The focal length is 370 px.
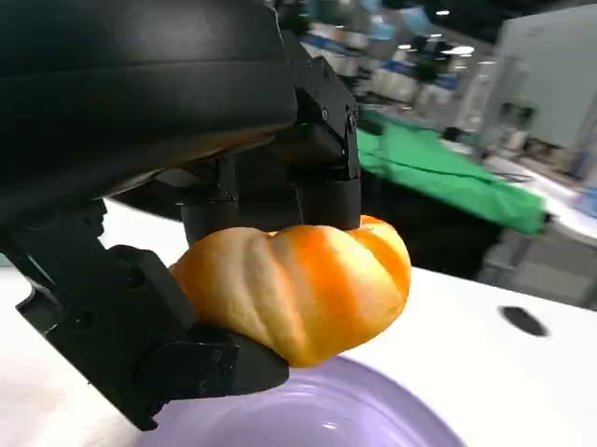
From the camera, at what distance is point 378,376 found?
260 millimetres

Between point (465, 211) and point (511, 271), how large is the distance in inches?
6.74

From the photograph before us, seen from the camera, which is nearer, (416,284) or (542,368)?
(542,368)

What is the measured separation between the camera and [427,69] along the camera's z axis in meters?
4.83

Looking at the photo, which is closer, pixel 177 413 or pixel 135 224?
pixel 177 413

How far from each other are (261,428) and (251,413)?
12 millimetres

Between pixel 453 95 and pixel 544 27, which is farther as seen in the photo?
pixel 453 95

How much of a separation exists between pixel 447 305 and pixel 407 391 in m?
0.22

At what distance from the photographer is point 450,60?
4.82 m

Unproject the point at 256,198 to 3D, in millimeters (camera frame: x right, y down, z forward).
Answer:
(-87, -48, 678)

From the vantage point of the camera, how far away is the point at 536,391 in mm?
339

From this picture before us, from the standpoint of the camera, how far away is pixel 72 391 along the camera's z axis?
21.8 centimetres

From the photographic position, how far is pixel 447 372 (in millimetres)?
330

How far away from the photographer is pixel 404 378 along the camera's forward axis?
30.7cm

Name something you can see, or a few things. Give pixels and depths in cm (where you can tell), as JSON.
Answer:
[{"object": "bread", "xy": [298, 285]}, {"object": "lilac plate", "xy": [374, 419], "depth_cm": 24.5}]

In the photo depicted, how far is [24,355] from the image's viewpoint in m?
0.23

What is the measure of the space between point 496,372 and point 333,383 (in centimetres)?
18.8

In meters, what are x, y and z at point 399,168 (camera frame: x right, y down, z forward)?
(0.177, -0.106, 0.679)
